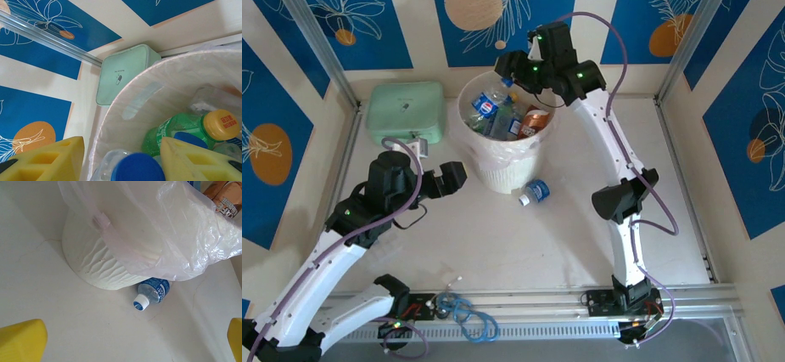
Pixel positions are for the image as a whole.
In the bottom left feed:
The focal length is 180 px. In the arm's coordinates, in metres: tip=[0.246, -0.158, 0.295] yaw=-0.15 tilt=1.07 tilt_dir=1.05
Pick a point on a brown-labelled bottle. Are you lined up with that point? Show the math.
Brown-labelled bottle: at (231, 191)
Where the gripper would land if lowered straight down: (45, 350)
Error right in the image ≈ 0.152 m
Error up in the image ≈ 0.189 m
Image right, in the arm's axes = (cos(yaw), sin(yaw)) = (cos(-0.15), sin(-0.15)) = (0.989, -0.149)
Image up, in the arm's axes = (-sin(yaw), cos(yaw)) = (0.149, 0.989)
Move = error right · image right + error up · image up = 0.152 · (0.989, -0.149) + 0.189 · (0.149, 0.989) = (0.178, 0.164) m
New position = tip + move = (0.246, -0.158) + (0.178, 0.164) = (0.424, 0.006) m
Distance to move = √(0.178² + 0.164²) = 0.242 m
Lined up (within 0.02 m)? 0.242 ≥ 0.02, so no
